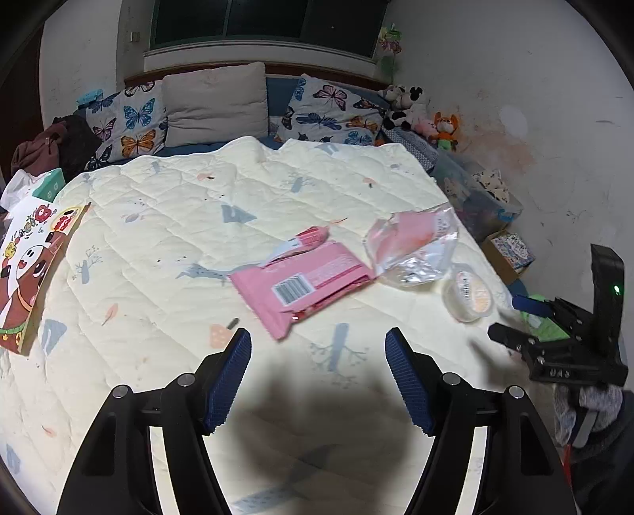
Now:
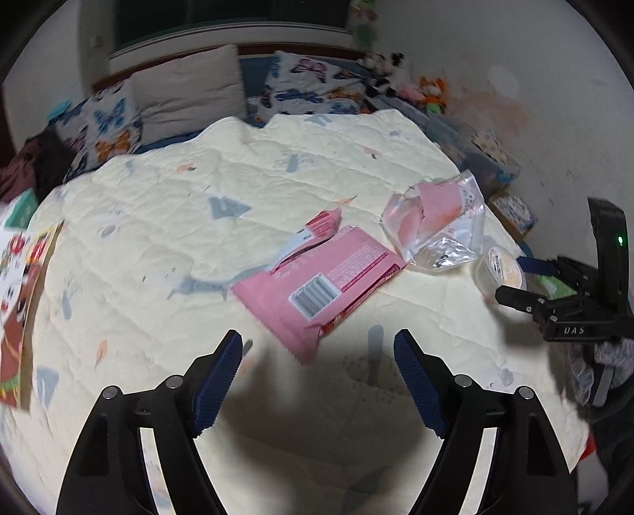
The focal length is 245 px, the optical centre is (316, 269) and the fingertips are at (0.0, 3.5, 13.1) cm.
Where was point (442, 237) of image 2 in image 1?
[412, 257]
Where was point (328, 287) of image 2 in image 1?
[305, 284]
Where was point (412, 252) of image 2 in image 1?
[384, 267]
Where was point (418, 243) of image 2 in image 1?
[390, 260]
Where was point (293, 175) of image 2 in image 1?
[295, 194]
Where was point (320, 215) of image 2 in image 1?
[310, 229]
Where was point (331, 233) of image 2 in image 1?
[317, 245]
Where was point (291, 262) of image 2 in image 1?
[280, 262]
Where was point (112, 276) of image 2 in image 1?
[130, 256]
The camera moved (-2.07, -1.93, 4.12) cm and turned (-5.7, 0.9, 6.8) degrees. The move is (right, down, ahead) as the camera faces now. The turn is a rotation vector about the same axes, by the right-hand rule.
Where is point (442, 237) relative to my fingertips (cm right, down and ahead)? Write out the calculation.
Same point in image 1: (412, 257)
Lens distortion: too large to triangulate
Estimated depth ≈ 19.9 cm
Right of the camera ≈ 11.4 cm
Down from the camera ≈ -2.9 cm
Offset = (right, down, depth) − fingertips = (11.4, -2.9, 19.9) − (0.0, 3.5, 13.1) = (11.4, -6.4, 6.8) cm
Would closing now pinch that exact spot? no
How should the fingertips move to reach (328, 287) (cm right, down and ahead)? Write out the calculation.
Same point in image 1: (305, 284)
Lens distortion: small
Corrected for the turn = (305, 284) rotated by (5.7, -0.9, -6.8) degrees = (302, 261)
Parallax in x = 302 − 328 = -26 px
Pixels from centre = 302 − 316 = -14 px
Depth = (focal length × move right − pixels from centre × move ahead) ÷ parallax = (245 × (-2.07) − (-14) × 4.12) ÷ (-26) = (-507.15 − (-57.68)) ÷ (-26) = -449.47 ÷ (-26) = 17.3 cm
Right of the camera = (x − centre x) × depth ÷ focal length = (328 − 316) × 17.3 ÷ 245 = 0.8 cm
Down from the camera = (y − centre y) × depth ÷ focal length = (287 − 269) × 17.3 ÷ 245 = 1.3 cm
Offset = (right, down, depth) − fingertips = (0.8, 1.3, 17.3) − (0.0, 3.5, 13.1) = (0.8, -2.2, 4.2) cm
Would closing now pinch that exact spot? no
